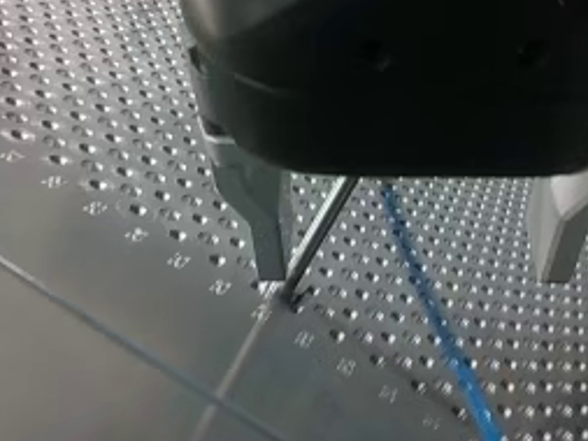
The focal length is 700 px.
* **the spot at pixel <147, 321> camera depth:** 25 cm
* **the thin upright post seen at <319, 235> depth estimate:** 29 cm
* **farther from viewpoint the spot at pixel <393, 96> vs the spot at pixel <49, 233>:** the spot at pixel <49, 233>
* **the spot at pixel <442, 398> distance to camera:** 29 cm
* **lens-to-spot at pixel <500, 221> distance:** 49 cm
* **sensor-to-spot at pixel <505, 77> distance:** 8 cm
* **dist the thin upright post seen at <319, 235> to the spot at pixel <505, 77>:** 21 cm
